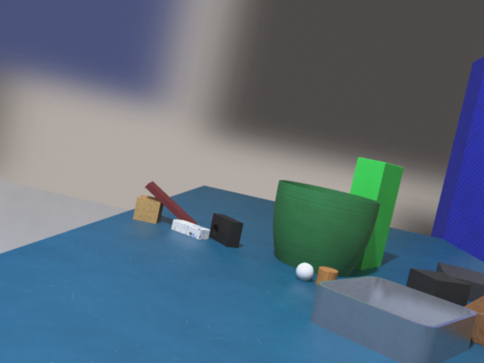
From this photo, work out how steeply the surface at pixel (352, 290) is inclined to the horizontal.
90°.
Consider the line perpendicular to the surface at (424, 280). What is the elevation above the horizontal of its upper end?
0°.
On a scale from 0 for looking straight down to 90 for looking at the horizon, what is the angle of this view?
86°.
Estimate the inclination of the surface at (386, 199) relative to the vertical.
0°.
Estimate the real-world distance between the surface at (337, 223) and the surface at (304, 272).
100 millimeters.
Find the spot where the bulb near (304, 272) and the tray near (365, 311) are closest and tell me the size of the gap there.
95 millimeters.
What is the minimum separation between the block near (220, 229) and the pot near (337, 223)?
49 millimeters.
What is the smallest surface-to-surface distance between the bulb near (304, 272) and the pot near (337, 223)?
32 millimeters.
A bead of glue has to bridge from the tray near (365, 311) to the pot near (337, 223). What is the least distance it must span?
130 millimeters.
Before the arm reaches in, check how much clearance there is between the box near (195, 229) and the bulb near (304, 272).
198 millimeters.
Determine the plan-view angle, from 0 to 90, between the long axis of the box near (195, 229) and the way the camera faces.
53°.
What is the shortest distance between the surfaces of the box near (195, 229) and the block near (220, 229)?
14 millimeters.
